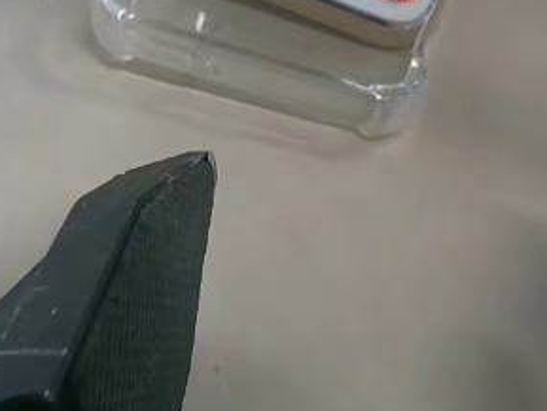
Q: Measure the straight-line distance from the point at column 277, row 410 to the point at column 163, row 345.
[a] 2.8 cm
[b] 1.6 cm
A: a
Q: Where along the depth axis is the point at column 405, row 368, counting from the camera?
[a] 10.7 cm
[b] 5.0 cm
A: a
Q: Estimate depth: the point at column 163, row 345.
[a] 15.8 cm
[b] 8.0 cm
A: b
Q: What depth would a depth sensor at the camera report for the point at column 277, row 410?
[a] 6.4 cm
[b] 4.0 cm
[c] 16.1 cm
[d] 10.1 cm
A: d
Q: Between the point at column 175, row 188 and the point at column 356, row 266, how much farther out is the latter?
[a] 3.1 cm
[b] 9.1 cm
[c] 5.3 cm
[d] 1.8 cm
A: a
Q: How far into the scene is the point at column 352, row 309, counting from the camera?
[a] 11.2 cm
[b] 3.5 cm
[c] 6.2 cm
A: a
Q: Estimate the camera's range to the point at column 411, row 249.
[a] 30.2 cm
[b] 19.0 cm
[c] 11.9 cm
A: c
